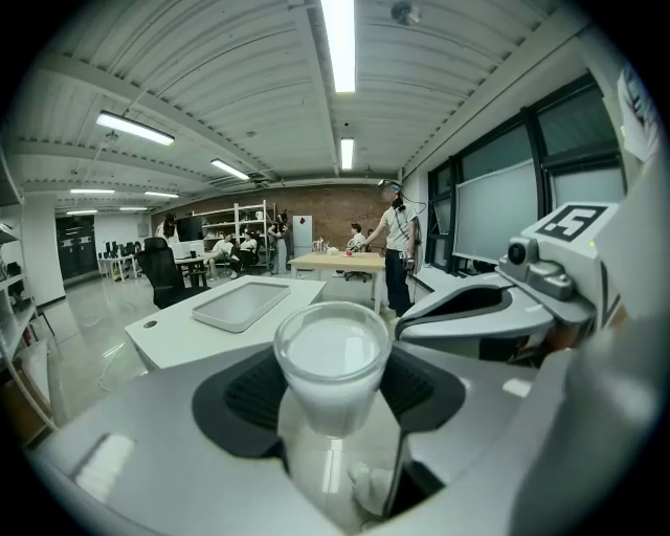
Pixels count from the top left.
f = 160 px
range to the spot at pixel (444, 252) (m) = 2.87
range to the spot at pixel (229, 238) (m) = 3.46
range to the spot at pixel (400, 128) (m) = 1.89
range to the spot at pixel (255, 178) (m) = 3.68
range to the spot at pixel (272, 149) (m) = 2.57
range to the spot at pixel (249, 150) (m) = 2.47
